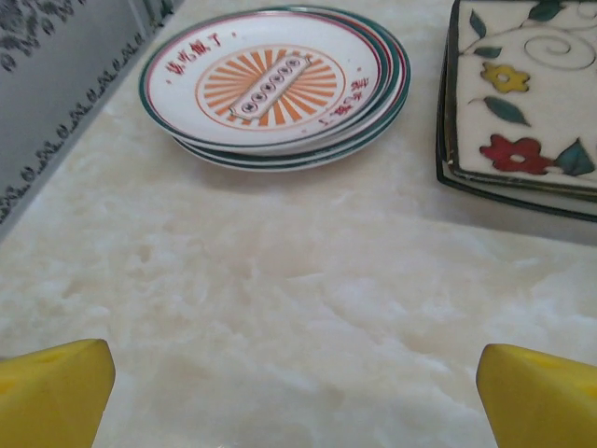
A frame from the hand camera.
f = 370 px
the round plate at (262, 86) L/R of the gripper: left
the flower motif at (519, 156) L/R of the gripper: right
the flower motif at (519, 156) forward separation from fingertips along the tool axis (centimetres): 13.5
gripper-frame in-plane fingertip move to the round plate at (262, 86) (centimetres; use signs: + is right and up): [-2.5, 4.6]
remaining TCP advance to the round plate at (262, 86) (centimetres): 22.7
